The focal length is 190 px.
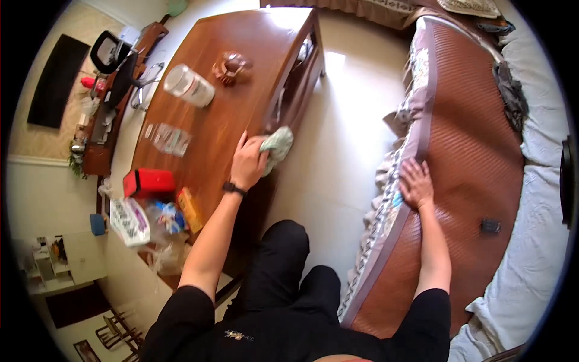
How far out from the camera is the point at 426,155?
0.49m

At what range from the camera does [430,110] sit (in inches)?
18.33

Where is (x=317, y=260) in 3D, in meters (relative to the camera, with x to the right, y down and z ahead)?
(0.135, 0.401, 0.884)

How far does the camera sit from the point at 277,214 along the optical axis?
0.86 m

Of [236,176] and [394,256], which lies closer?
[236,176]

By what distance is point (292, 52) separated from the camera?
491 millimetres

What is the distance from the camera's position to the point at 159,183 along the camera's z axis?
47.9 cm

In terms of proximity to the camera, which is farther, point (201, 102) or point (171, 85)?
point (201, 102)

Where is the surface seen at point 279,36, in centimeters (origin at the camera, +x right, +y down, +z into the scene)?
(-3.7, -49.4, 48.3)

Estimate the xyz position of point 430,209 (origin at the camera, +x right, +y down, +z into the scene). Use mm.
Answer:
(433, 85, 450)

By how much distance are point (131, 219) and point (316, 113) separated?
37.76 inches

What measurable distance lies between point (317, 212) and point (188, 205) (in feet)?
2.06

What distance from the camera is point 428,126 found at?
1.565 ft

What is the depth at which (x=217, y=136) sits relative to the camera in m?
0.52

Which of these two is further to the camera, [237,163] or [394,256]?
[394,256]

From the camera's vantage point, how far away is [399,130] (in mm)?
685

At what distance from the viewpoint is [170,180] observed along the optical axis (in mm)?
503

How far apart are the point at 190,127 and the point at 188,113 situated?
6.7cm

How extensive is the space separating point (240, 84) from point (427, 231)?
0.71 m

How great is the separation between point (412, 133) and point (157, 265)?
0.95 metres

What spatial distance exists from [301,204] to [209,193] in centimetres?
50.7
